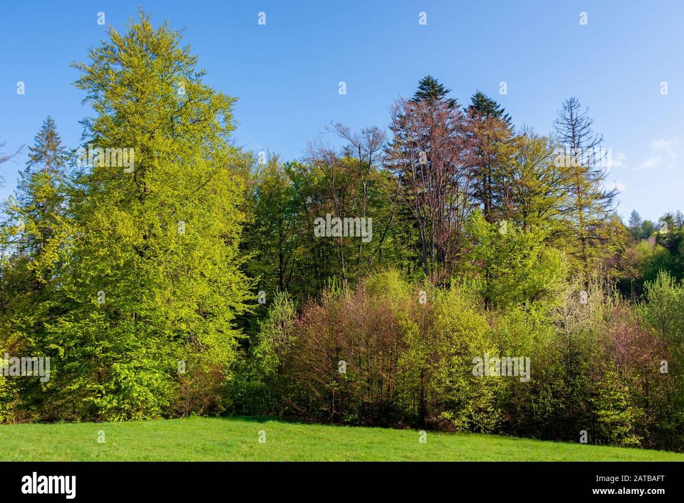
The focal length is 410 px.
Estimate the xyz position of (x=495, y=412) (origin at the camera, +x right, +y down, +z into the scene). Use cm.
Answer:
(683, 714, 1819)

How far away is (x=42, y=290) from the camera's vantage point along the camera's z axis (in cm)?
2205

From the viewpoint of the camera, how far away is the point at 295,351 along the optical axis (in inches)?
866

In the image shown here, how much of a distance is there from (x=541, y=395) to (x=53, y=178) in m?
24.7

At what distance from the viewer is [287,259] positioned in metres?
36.5

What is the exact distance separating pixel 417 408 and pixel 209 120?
18006mm

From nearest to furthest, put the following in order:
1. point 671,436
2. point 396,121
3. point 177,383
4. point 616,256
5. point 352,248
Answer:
point 671,436 → point 177,383 → point 396,121 → point 352,248 → point 616,256

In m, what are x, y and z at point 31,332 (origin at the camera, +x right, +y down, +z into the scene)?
(-14.92, 3.89, 19.76)

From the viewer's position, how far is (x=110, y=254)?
18.5 m

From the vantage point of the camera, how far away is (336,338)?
2070cm

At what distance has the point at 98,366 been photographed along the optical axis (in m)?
18.4

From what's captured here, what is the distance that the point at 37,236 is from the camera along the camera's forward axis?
61.1 ft

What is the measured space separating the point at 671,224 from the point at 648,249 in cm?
603

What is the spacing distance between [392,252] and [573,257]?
45.4 feet

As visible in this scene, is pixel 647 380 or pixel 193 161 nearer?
pixel 647 380

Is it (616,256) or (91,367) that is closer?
(91,367)

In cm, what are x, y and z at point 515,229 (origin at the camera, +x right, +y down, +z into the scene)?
(1175, -150, 2774)

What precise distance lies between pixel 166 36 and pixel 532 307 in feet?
78.8

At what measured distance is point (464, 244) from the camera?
3079 centimetres

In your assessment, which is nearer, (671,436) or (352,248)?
(671,436)

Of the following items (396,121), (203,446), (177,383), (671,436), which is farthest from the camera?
(396,121)

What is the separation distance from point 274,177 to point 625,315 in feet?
93.8

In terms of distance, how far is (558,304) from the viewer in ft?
72.0
